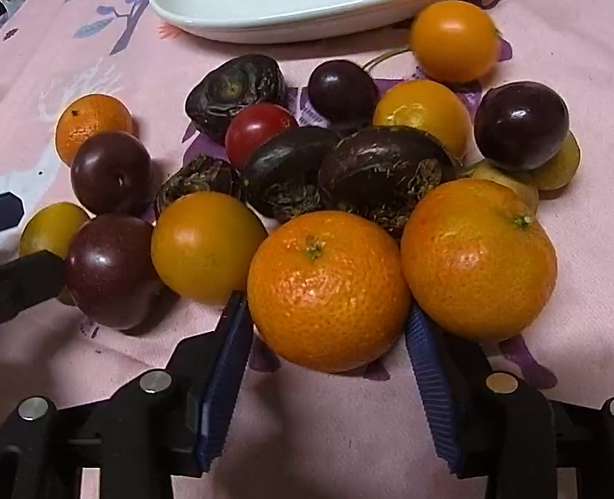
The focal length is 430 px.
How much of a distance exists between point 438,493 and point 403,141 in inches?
3.92

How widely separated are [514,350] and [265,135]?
112 millimetres

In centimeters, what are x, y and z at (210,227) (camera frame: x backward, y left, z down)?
(-12.5, 2.9, -0.6)

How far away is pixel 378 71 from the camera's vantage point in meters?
0.184

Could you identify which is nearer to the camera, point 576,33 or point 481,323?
point 481,323

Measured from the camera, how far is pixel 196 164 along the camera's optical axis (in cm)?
16.3

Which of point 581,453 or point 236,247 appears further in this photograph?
point 236,247

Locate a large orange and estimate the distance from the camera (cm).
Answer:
[328, 289], 10.2 cm

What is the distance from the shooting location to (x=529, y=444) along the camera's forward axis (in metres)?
0.061

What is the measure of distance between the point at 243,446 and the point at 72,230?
10.5 centimetres

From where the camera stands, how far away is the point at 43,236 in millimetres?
149

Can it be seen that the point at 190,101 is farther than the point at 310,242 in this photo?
Yes

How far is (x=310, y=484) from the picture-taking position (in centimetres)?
11.0

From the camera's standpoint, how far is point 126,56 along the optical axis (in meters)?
0.262

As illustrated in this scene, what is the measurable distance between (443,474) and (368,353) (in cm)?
4.2

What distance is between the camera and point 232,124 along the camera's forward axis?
0.160 m

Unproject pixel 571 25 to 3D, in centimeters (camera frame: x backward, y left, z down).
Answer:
(-16.7, -13.8, -11.3)

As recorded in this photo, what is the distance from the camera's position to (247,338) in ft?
0.366
